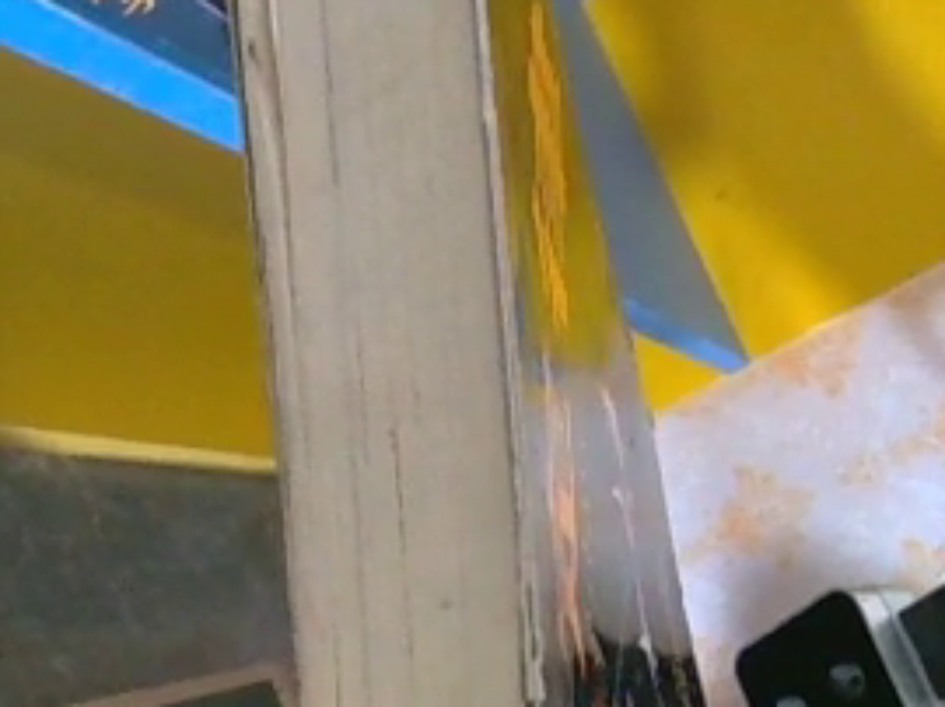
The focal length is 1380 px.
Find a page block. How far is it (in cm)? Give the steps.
Location: (400, 558)
Edge pixels: (285, 529), (516, 513)
Size in the image = sqrt((516 - 285)**2 + (529 - 513)**2) = 232 px
Actual size ~ 1.2 cm
Depth = focal length * actual size / size in the image = 1380 * 1.2 / 232 = 7.1 cm
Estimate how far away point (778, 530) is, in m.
0.73
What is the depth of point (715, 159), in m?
0.64
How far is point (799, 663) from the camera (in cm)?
31.7
